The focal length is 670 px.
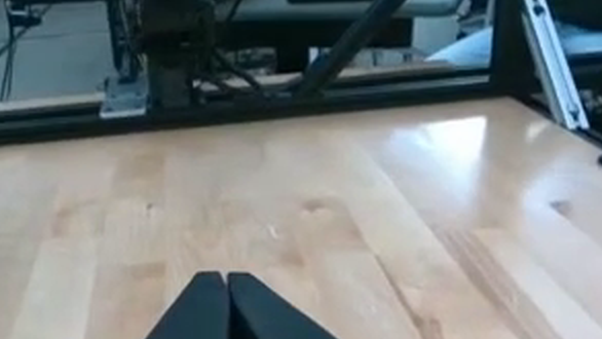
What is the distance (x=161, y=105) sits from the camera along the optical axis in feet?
2.36

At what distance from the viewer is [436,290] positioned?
42.0 centimetres

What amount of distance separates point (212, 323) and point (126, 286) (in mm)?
360

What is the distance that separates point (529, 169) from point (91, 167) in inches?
15.05

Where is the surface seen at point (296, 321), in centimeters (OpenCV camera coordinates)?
(-0.1, 1.9, 8.6)

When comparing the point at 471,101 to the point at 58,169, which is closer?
the point at 58,169

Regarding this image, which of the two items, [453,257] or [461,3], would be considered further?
[461,3]

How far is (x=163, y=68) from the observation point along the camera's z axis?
70.4cm

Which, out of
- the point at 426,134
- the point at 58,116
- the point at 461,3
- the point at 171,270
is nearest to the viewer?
the point at 171,270

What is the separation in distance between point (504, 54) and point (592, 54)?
0.14 m

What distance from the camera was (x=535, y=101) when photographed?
29.37 inches

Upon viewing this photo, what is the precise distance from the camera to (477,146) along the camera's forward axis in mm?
634

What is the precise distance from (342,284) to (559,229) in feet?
0.54

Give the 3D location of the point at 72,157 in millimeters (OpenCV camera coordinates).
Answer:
(-229, -13, 643)

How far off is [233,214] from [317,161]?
4.84 inches

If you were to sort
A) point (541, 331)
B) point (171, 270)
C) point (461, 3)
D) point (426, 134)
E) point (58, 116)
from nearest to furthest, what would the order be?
point (541, 331) < point (171, 270) < point (426, 134) < point (58, 116) < point (461, 3)

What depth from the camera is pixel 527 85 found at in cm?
75.8

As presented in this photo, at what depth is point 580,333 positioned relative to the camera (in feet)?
1.26

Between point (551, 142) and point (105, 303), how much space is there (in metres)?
0.42

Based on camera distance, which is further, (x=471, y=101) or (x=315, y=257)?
(x=471, y=101)

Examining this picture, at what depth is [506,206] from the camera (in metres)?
0.52

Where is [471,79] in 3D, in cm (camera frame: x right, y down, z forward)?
(17.8, -9.7, 77.6)

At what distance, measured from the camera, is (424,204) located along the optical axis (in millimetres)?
529
